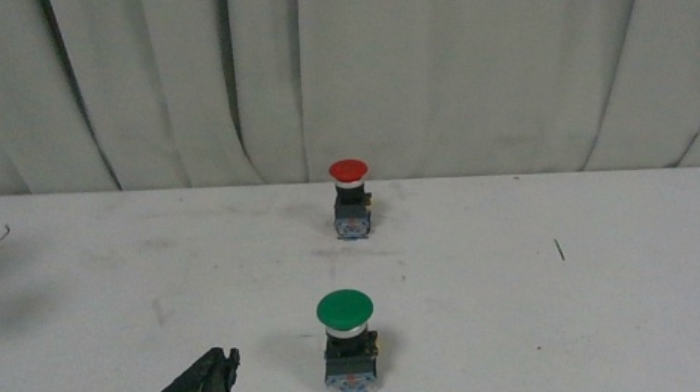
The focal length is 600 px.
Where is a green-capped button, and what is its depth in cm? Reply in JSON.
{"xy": [344, 310], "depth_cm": 40.1}
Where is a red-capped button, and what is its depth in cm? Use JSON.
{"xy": [347, 172], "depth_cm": 58.3}
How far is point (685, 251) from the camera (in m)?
0.577
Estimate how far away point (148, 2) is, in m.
0.567
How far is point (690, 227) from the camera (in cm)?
61.3
